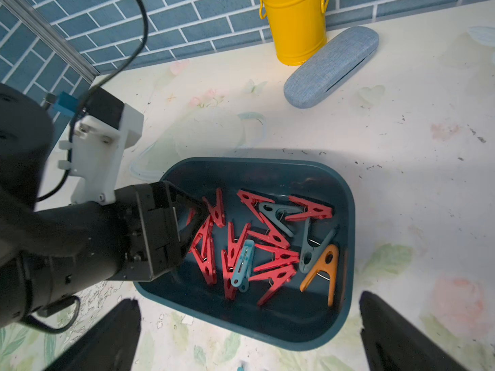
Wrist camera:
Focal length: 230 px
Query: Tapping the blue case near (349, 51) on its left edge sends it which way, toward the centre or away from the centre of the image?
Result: Away from the centre
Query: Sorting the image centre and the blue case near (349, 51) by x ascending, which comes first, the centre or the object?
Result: The centre
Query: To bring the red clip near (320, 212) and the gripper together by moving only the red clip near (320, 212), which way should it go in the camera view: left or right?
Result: Left
